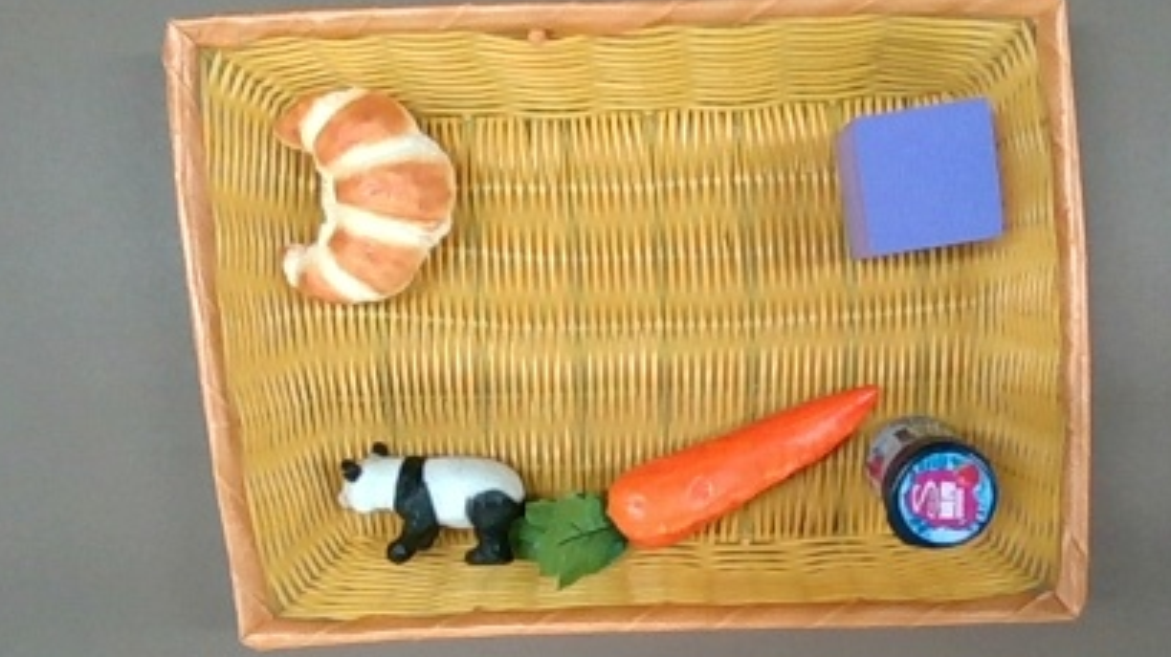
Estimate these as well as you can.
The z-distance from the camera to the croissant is 49.6 centimeters.
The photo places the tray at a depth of 55.2 centimeters.
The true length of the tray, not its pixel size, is 39.6 centimeters.
